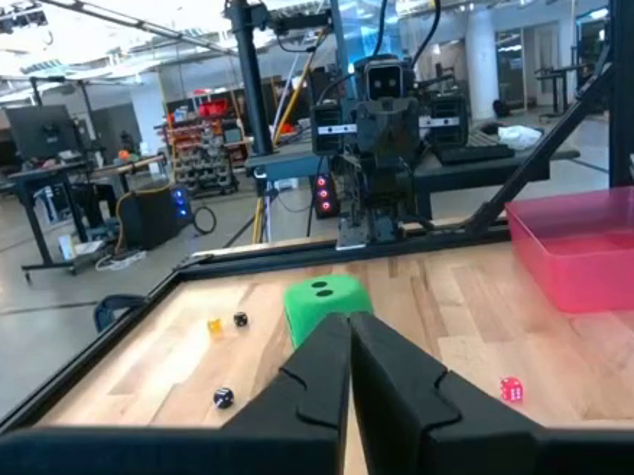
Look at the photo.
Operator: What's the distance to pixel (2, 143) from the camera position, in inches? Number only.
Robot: 220.6
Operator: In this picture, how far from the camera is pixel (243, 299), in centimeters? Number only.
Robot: 68.8
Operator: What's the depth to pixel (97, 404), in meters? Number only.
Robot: 0.473
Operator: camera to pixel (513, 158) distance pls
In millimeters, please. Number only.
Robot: 927
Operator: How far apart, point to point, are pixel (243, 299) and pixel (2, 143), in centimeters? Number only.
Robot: 629.8
